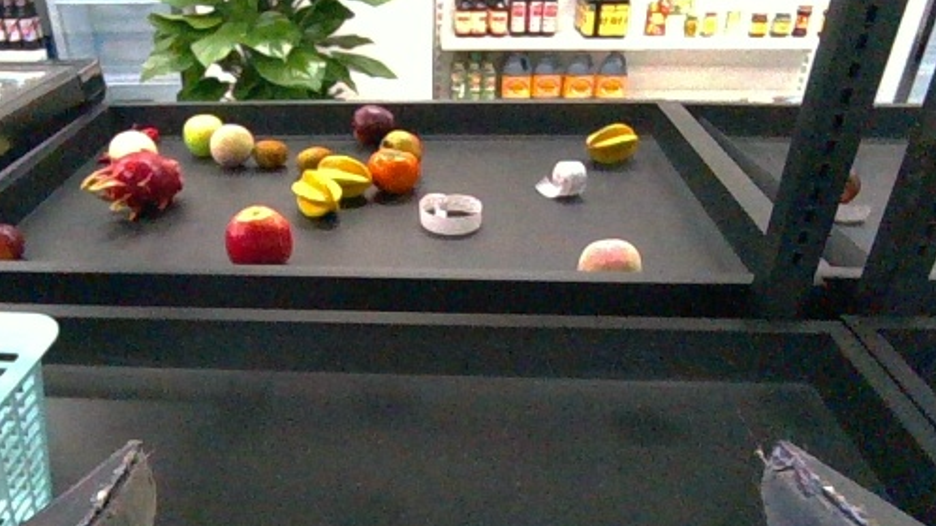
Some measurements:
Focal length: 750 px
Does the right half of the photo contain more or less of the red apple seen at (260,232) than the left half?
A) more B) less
B)
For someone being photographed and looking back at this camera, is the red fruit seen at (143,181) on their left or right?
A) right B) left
A)
